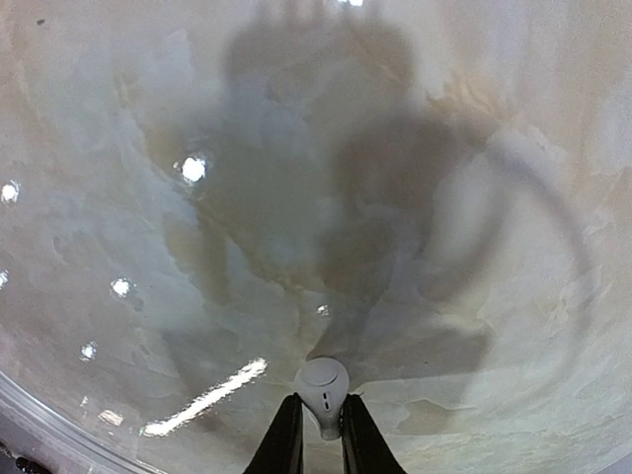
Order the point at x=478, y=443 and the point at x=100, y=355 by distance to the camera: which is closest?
point at x=100, y=355

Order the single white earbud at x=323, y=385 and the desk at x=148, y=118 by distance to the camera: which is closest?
desk

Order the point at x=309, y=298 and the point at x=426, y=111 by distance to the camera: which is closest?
point at x=426, y=111

